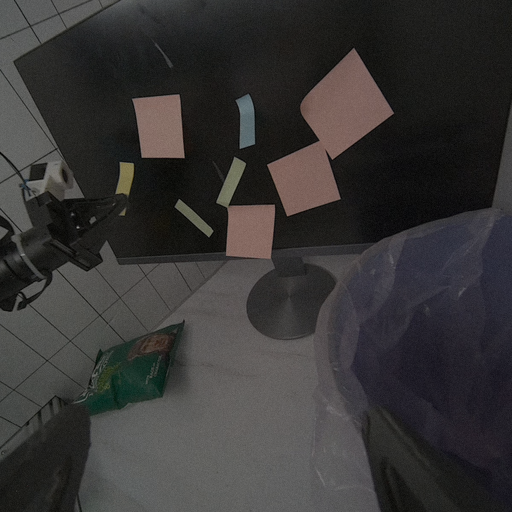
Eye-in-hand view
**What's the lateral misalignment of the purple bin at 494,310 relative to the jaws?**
right by 26.7 cm

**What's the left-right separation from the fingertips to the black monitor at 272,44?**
right by 4.6 cm

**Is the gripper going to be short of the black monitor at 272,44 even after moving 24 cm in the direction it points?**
yes

